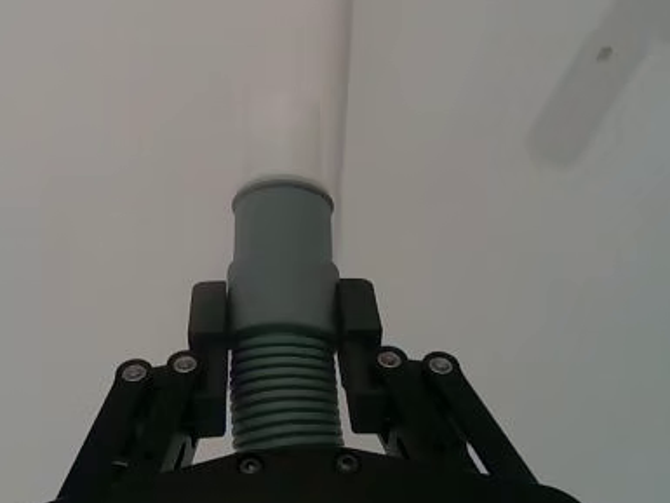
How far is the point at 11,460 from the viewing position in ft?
0.937

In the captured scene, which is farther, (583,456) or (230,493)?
(583,456)

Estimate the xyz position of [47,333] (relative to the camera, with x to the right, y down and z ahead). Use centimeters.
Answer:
(-12.6, 3.6, 29.0)

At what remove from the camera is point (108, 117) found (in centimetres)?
29.1

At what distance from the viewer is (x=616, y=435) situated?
0.788 ft

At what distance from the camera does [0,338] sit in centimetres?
28.8

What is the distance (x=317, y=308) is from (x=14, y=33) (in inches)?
8.71

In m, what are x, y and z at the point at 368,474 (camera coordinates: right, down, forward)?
(0.005, 0.034, 0.107)

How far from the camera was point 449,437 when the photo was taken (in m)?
0.127

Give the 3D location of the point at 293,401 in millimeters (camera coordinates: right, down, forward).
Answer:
(-9, 31, 141)

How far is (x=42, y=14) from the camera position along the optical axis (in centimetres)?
28.8

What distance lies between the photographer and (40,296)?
290 mm

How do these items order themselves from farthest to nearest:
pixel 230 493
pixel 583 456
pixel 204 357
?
pixel 583 456, pixel 204 357, pixel 230 493

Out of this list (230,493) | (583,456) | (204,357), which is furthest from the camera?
(583,456)

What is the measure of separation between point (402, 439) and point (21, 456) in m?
0.220

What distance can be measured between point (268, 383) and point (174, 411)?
2.1 centimetres

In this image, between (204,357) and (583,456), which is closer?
(204,357)

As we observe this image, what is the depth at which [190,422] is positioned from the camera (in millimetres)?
138

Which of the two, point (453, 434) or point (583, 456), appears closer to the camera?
point (453, 434)

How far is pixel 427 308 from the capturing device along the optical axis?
0.942 ft

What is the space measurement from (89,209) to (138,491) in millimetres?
211

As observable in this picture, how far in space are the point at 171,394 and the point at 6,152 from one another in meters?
0.201
